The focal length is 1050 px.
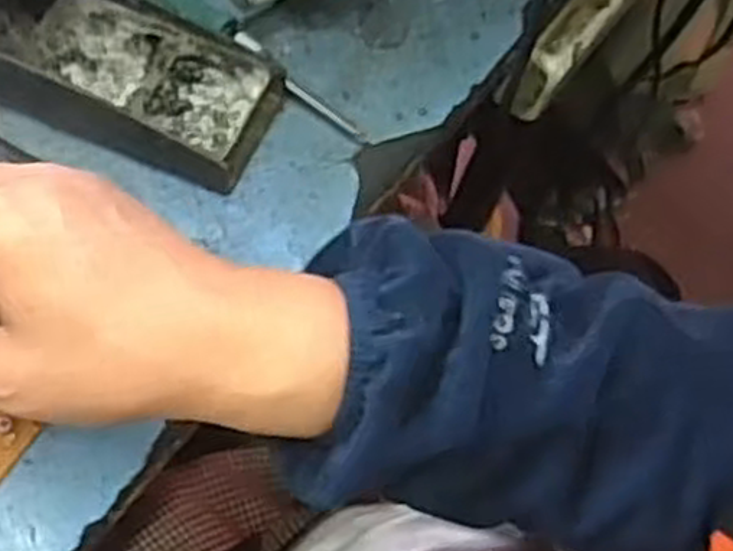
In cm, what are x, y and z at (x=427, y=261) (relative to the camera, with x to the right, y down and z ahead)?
(1.9, -0.4, 36.4)

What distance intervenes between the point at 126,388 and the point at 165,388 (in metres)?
0.013

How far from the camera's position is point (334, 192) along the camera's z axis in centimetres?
51.0

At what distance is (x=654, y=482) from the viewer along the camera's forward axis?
372 millimetres

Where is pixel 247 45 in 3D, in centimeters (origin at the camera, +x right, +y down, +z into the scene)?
(-6.0, -11.2, 52.9)

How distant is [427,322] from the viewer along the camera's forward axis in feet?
1.153

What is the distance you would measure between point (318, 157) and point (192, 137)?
0.201ft

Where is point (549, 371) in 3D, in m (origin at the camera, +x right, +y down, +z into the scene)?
(0.061, 0.034, 0.371)

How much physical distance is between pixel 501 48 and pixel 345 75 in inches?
3.16

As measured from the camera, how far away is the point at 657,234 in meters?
1.637

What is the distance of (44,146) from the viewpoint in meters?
0.502

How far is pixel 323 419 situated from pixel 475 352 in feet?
0.181

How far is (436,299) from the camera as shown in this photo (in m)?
0.358

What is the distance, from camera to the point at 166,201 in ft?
1.619

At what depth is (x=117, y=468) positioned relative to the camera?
0.420 metres

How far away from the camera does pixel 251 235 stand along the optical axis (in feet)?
1.607

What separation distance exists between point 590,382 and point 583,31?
0.323 metres

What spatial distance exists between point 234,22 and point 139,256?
0.222 meters
